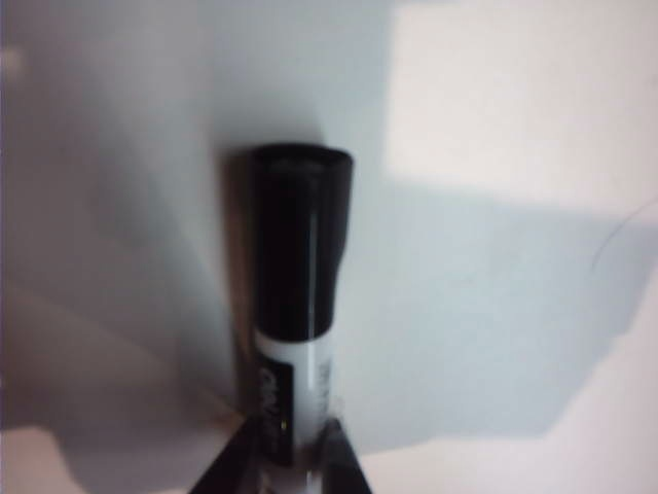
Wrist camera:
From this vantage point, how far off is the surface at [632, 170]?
9.6 cm
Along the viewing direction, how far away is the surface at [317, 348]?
8.3 cm
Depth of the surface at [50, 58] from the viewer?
6.6 cm
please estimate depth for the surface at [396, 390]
11.3 cm
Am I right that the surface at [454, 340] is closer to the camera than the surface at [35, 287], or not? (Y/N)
N
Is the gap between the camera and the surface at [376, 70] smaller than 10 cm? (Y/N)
Y
